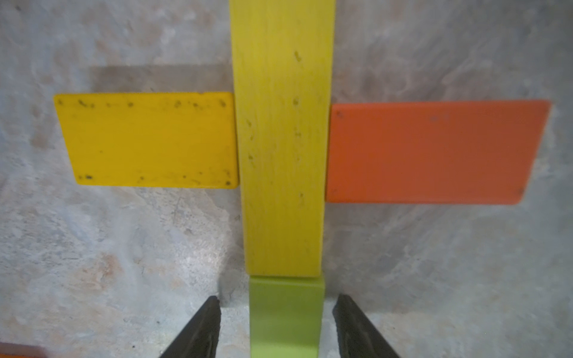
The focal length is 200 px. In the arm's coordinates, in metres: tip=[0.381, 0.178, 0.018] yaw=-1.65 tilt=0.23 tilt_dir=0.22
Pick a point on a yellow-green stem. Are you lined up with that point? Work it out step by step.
Yellow-green stem: at (286, 316)
Spot straight below the gripper: (279, 304)
Error right in the picture ≈ 0.004 m
Error up in the picture ≈ 0.008 m (measured parallel to the ground, though from here the point appears below the landing spot)
Picture right, in the arm's axes = (cos(yaw), sin(yaw)) = (cos(-1.65), sin(-1.65)) = (-0.079, -0.997)
Picture up, in the arm's axes = (-sin(yaw), cos(yaw)) = (0.997, -0.079)
Move = error right × picture right + error up × picture up = 0.004 × (-0.079, -0.997) + 0.008 × (0.997, -0.079) = (0.008, -0.005) m
New position = tip + move = (0.381, 0.178) + (0.008, -0.005) = (0.389, 0.173) m
Length of the move = √(0.008² + (-0.005)²) = 0.009 m
Lined up (within 0.02 m)? 0.009 < 0.02, so yes
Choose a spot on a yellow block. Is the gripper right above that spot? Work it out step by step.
Yellow block: at (149, 139)
Spot straight below the gripper: (279, 304)
Error right in the picture ≈ -0.043 m
Error up in the picture ≈ 0.071 m
Picture right, in the arm's axes = (cos(yaw), sin(yaw)) = (cos(-1.65), sin(-1.65)) = (-0.079, -0.997)
Picture up, in the arm's axes = (-sin(yaw), cos(yaw)) = (0.997, -0.079)
Move = error right × picture right + error up × picture up = -0.043 × (-0.079, -0.997) + 0.071 × (0.997, -0.079) = (0.074, 0.037) m
New position = tip + move = (0.381, 0.178) + (0.074, 0.037) = (0.455, 0.215) m
Length of the move = √(0.074² + 0.037²) = 0.083 m
Lined up (within 0.02 m)? 0.083 ≥ 0.02, so no
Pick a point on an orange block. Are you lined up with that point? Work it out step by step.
Orange block: at (431, 151)
Spot straight below the gripper: (279, 304)
Error right in the picture ≈ 0.049 m
Error up in the picture ≈ 0.068 m
Picture right, in the arm's axes = (cos(yaw), sin(yaw)) = (cos(-1.65), sin(-1.65)) = (-0.079, -0.997)
Picture up, in the arm's axes = (-sin(yaw), cos(yaw)) = (0.997, -0.079)
Move = error right × picture right + error up × picture up = 0.049 × (-0.079, -0.997) + 0.068 × (0.997, -0.079) = (0.064, -0.054) m
New position = tip + move = (0.381, 0.178) + (0.064, -0.054) = (0.445, 0.124) m
Length of the move = √(0.064² + (-0.054)²) = 0.084 m
Lined up (within 0.02 m)? 0.084 ≥ 0.02, so no
